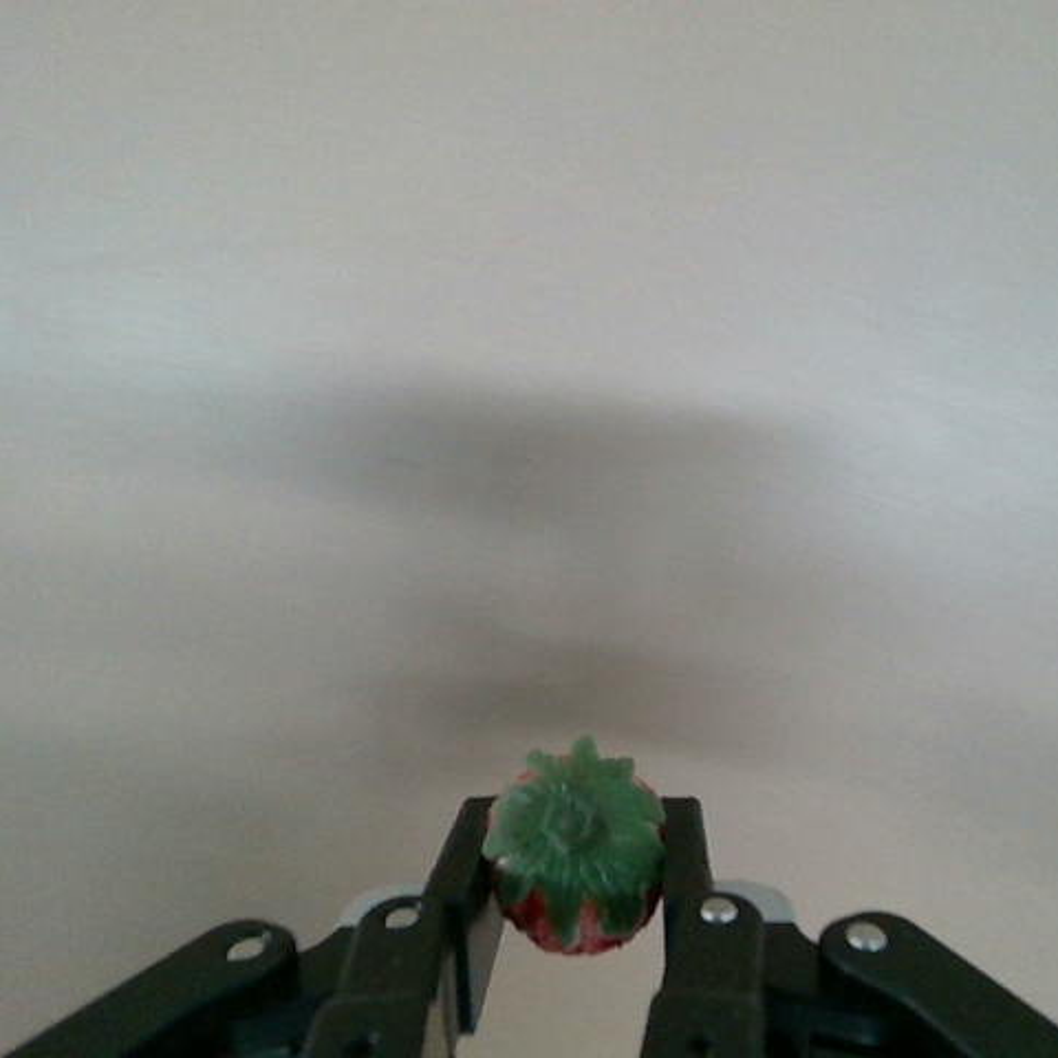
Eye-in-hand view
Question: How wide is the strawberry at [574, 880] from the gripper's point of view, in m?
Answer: Best guess: 0.029m.

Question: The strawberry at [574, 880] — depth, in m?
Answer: I'd say 0.130m.

